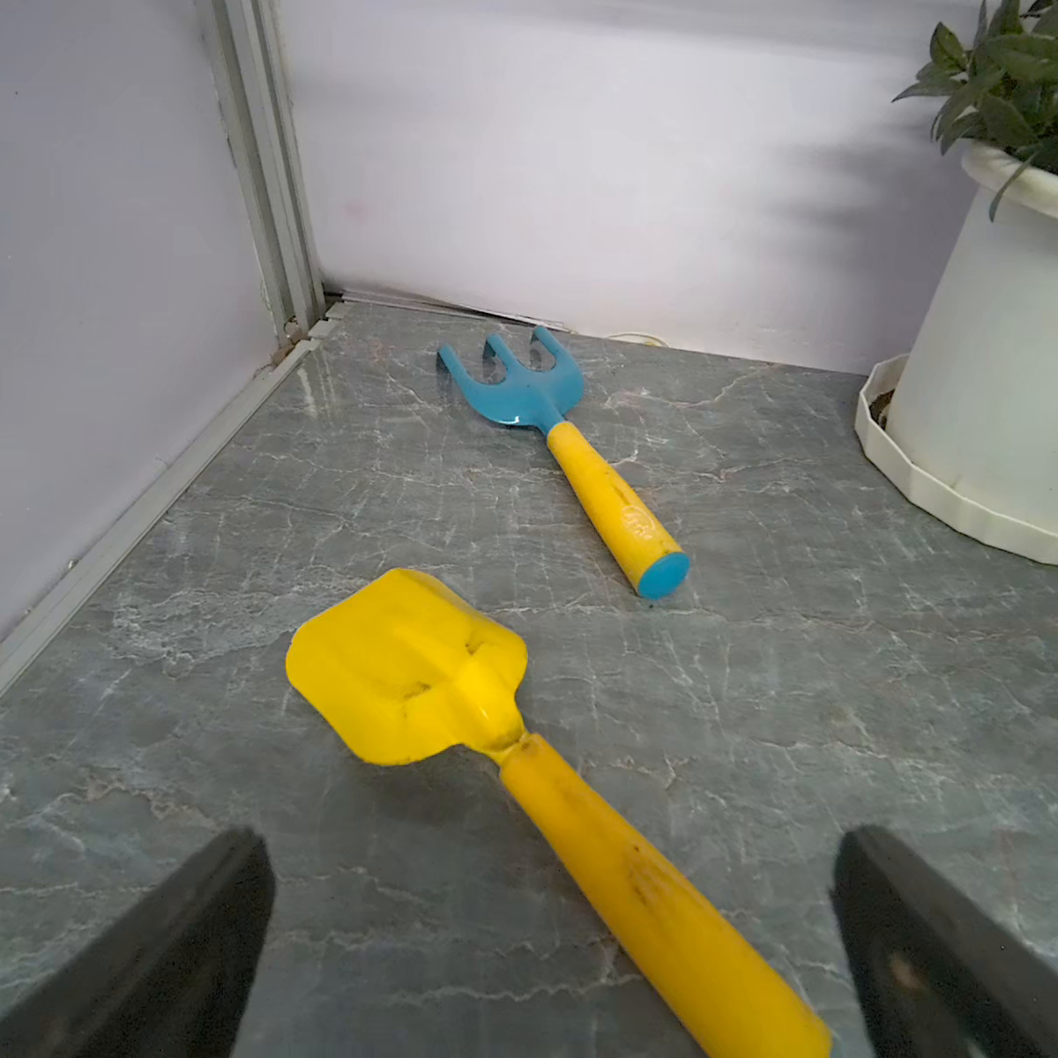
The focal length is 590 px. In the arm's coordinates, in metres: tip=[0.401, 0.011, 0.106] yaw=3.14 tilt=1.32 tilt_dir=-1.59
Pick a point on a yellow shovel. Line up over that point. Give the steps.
Yellow shovel: pixel (407, 670)
Spot straight below the gripper: (521, 1011)
Gap right in the picture ≈ -0.041 m
Gap up in the picture ≈ 0.082 m
Picture right, in the arm's axes = (cos(yaw), sin(yaw)) = (cos(3.14), sin(3.14)) = (-1.000, 0.002)
Picture up, in the arm's axes = (-sin(yaw), cos(yaw)) = (-0.002, -1.000)
Move = gap right × picture right + gap up × picture up = -0.041 × (-1.000, 0.002) + 0.082 × (-0.002, -1.000) = (0.041, -0.082) m
Target = tip + move = (0.401, 0.011) + (0.041, -0.082) = (0.442, -0.071) m
Distance to move = √(0.041² + (-0.082)²) = 0.092 m
Lined up before moving (within 0.02 m)? 0.092 ≥ 0.02, so no
